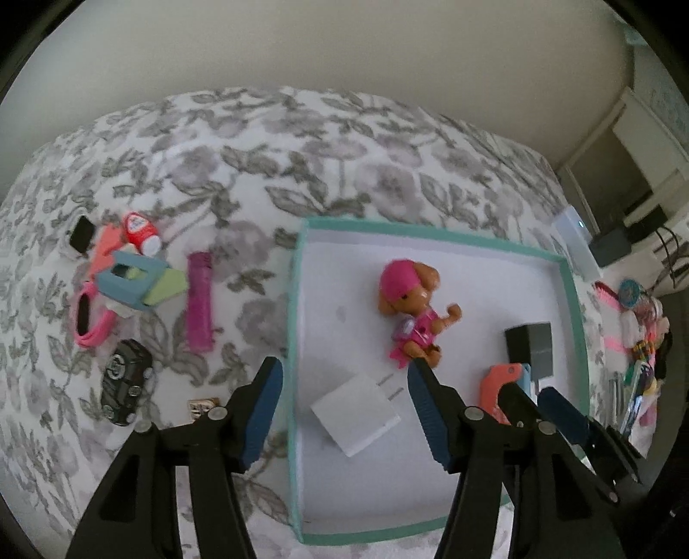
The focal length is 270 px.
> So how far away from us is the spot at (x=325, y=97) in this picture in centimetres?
30 centimetres
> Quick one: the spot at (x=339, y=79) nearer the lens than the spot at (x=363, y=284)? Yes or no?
no
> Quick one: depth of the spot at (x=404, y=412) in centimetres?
18 centimetres
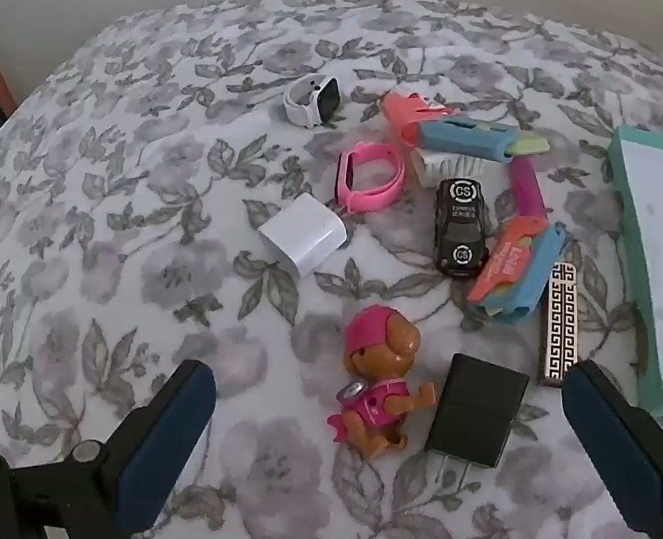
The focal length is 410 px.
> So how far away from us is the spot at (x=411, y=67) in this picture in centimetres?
38 centimetres
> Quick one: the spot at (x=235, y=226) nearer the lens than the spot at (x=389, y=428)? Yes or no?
no
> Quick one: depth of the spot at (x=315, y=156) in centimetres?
33 centimetres
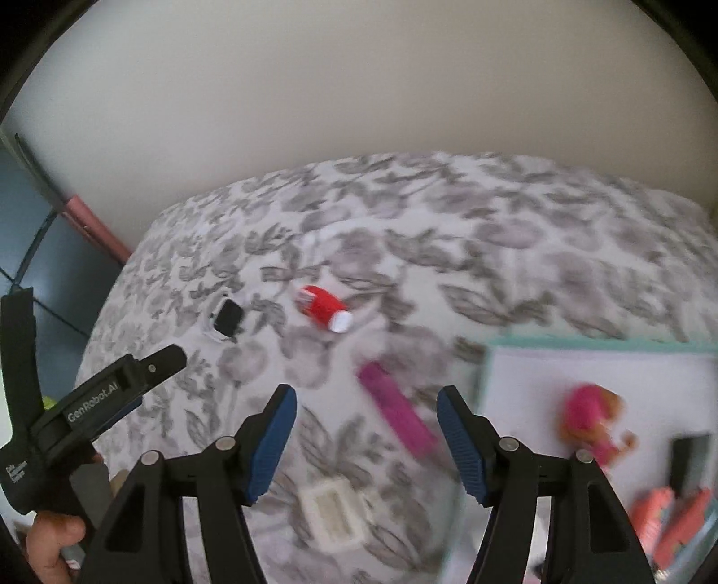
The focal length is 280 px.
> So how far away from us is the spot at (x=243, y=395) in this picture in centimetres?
24 centimetres
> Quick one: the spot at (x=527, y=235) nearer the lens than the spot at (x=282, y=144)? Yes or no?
yes
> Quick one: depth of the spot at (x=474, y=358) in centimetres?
19 centimetres
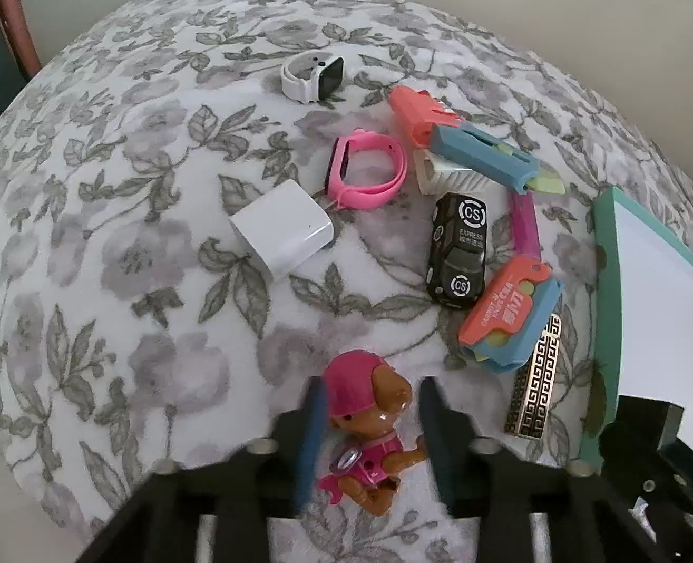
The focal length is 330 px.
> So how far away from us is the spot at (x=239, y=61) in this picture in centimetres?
25 centimetres
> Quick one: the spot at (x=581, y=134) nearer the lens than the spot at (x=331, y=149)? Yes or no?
no
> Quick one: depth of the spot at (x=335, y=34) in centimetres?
28 centimetres
